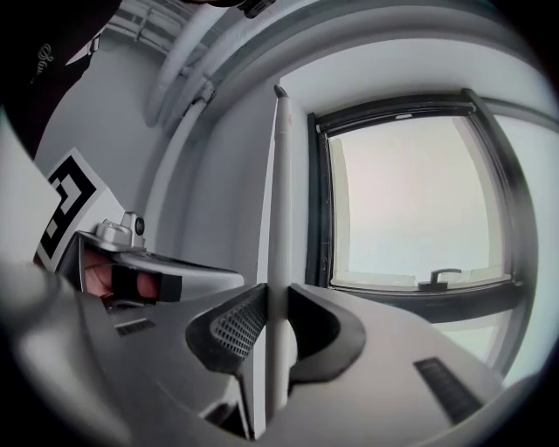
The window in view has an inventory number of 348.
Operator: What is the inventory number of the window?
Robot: It's 348.
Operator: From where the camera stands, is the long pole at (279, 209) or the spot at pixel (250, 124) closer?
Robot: the long pole at (279, 209)
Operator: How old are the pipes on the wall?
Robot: The photo can't tell me that.
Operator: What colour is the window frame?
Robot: The window frame is black.
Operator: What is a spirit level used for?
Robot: It is used to check whether a surface is perfectly horizontal or vertical.
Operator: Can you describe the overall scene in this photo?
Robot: This is a wide-angle indoor view, looking past a gripper that is closed around an upright pale pole. A window lets in bright light on the right, and pipes run along the wall and ceiling on the left. Part of a person and a black-and-white printed marker are also visible at the left.
